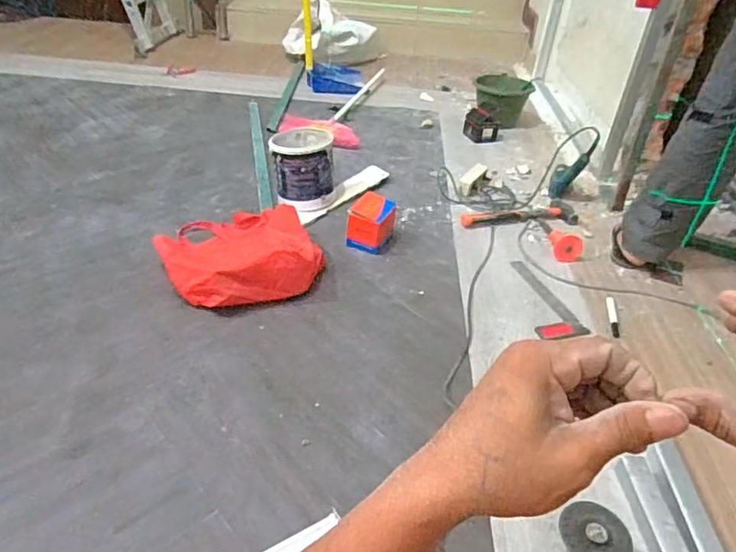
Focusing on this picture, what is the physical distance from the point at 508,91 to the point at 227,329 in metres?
1.480

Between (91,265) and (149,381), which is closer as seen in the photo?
(149,381)

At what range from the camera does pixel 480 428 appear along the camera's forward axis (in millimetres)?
289

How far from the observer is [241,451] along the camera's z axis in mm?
944

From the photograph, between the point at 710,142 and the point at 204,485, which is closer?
the point at 204,485

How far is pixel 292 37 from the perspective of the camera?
8.735ft

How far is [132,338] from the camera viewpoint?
3.742 feet

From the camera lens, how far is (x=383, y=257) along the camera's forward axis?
1432 millimetres

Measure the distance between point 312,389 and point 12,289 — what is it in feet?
2.470

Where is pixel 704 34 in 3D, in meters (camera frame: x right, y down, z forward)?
(1.033, -0.743, 1.719)

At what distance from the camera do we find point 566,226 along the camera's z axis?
1592 millimetres

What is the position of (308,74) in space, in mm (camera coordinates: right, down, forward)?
(-269, -904, 2474)

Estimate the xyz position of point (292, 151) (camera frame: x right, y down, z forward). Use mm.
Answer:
(-202, -334, 1480)

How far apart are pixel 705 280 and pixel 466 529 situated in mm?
980

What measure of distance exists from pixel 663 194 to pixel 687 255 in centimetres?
27.6

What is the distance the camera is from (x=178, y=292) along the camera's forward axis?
1204 mm

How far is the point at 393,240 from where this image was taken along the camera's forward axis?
149.6 centimetres

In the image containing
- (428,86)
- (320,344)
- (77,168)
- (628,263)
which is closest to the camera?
(320,344)

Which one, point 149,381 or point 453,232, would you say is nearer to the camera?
point 149,381

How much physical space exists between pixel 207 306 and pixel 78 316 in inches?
10.83

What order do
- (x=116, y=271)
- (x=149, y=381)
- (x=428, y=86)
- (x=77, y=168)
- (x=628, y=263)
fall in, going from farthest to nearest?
(x=428, y=86)
(x=77, y=168)
(x=628, y=263)
(x=116, y=271)
(x=149, y=381)

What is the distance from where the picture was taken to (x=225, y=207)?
5.090ft

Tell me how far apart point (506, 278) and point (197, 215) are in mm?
839
